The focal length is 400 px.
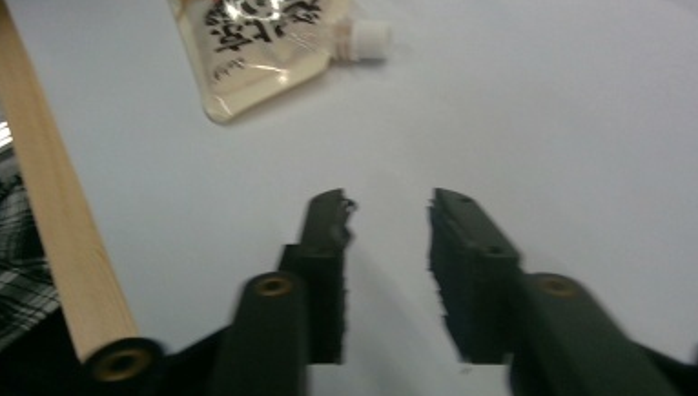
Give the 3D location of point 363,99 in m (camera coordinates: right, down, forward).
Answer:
(0.007, -0.047, 0.192)

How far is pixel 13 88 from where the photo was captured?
0.22 meters

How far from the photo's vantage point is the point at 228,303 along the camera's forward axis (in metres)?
0.15

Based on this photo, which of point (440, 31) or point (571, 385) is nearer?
point (571, 385)

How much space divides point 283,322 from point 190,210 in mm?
126

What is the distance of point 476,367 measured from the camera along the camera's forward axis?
0.441 feet

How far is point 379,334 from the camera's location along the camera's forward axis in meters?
0.14

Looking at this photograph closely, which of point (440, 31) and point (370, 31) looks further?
point (440, 31)

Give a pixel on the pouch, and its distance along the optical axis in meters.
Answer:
[261, 37], 0.203 meters

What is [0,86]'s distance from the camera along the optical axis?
0.22 meters

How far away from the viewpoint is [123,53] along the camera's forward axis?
0.22 metres

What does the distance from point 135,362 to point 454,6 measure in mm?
222

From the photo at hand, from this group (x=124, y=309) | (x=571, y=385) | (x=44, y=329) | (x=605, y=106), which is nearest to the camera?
(x=571, y=385)

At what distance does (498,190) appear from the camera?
163mm

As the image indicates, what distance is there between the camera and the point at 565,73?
0.19 m

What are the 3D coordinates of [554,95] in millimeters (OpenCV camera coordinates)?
(96, -47, 182)

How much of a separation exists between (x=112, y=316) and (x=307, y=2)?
0.17 metres

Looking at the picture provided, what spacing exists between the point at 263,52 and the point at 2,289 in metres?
0.22
